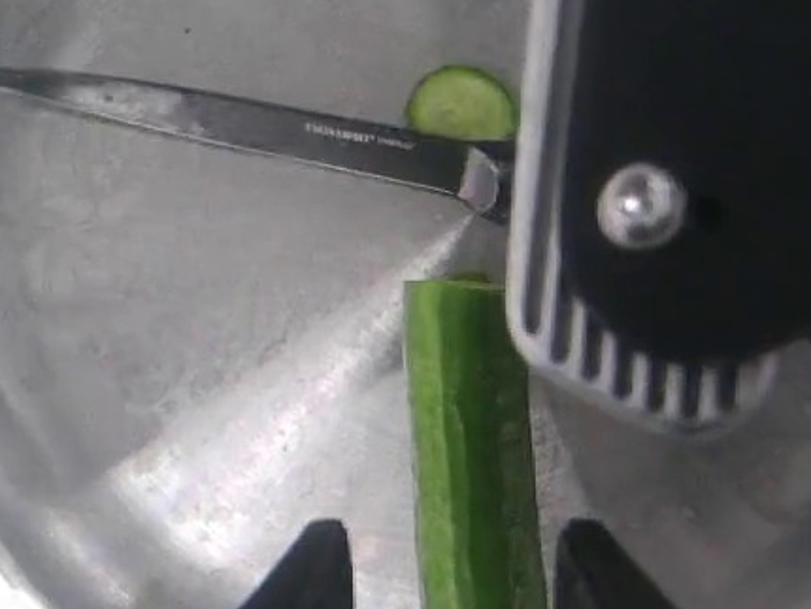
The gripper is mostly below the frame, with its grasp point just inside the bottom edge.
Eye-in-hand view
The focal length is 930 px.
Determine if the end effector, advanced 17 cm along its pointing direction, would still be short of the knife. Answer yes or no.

no

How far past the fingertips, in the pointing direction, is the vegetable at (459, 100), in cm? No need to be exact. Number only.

12

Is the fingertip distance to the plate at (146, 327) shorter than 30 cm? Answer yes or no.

yes

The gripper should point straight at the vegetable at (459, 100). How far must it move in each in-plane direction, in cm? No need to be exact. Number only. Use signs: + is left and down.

[0, -5]

